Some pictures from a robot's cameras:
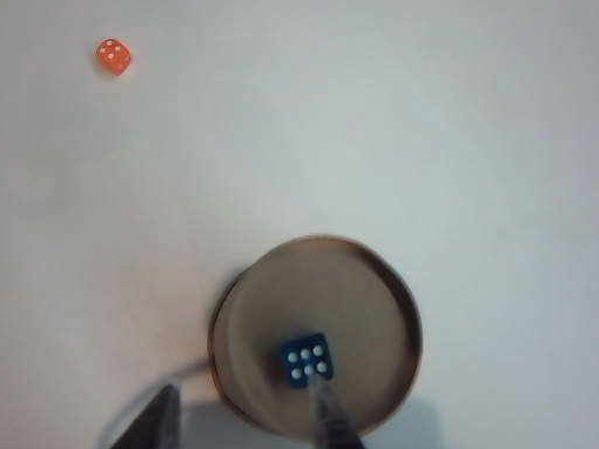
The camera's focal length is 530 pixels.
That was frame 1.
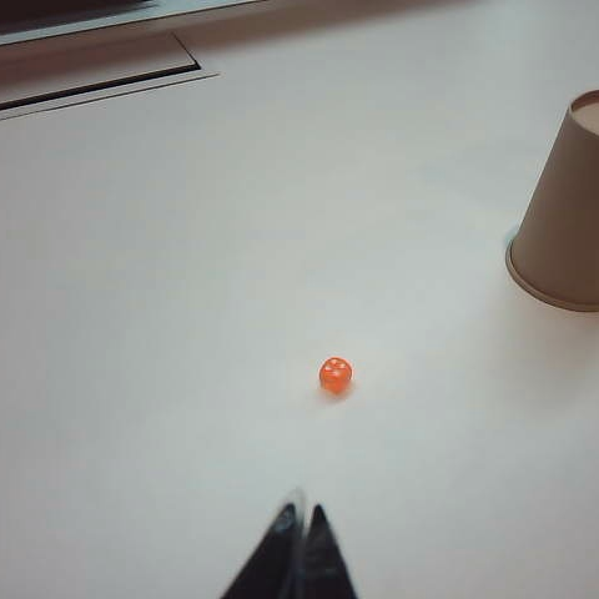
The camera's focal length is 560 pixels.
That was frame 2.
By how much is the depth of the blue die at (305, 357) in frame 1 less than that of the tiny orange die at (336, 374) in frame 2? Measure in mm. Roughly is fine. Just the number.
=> 122
